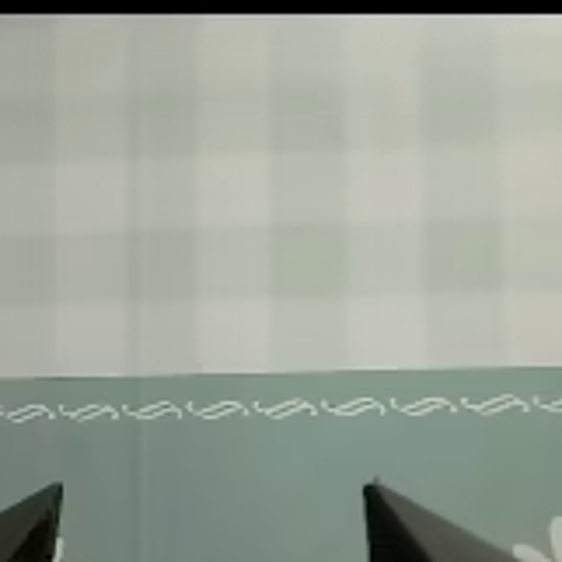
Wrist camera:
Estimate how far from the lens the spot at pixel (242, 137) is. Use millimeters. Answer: Approximately 444 millimeters.
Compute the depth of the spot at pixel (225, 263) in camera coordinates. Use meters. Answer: Approximately 0.434 meters.
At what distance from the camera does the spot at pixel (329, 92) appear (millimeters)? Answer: Approximately 447 millimeters.
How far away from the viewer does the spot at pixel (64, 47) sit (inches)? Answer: Approximately 17.9 inches.
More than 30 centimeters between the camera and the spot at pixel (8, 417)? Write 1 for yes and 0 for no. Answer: 1
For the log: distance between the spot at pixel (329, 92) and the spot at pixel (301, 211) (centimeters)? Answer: Approximately 6.6 centimeters.
